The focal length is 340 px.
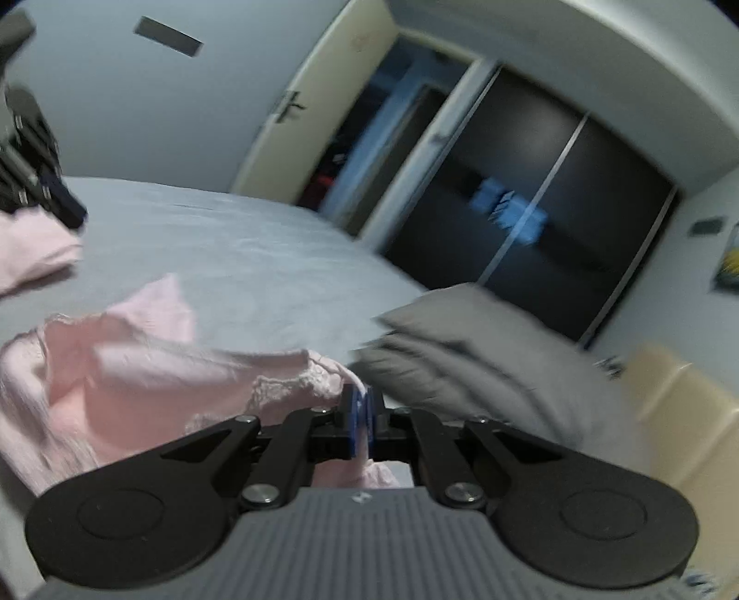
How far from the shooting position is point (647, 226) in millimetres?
1838

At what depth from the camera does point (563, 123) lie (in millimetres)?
2000

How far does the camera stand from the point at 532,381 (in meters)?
0.79

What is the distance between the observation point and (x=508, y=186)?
7.578 ft

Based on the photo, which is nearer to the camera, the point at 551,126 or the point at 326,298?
the point at 326,298

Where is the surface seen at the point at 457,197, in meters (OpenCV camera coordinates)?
(0.723, -0.866, 2.505)

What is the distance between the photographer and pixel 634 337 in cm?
164.3

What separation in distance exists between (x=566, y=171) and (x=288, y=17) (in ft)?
7.14

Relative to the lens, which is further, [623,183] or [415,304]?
[623,183]

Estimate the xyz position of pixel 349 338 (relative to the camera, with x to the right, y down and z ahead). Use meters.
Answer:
(-0.033, 0.070, 0.879)

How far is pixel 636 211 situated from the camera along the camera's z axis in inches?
73.29

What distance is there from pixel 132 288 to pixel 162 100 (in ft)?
5.04

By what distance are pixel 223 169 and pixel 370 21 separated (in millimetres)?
1605

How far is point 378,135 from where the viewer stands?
2.91m

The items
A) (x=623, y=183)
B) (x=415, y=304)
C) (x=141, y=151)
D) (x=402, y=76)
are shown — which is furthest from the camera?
(x=402, y=76)

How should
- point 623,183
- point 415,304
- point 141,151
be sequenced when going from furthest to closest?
point 623,183 → point 141,151 → point 415,304

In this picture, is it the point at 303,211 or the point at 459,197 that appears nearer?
the point at 303,211

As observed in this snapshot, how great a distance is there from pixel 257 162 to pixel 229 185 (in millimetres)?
264

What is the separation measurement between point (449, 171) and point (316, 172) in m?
1.19

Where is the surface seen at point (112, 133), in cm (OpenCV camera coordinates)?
(-130.7, -92.6, 128.4)

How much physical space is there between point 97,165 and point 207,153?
73.6 cm

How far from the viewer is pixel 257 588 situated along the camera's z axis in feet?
0.11

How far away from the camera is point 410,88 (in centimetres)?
270.5
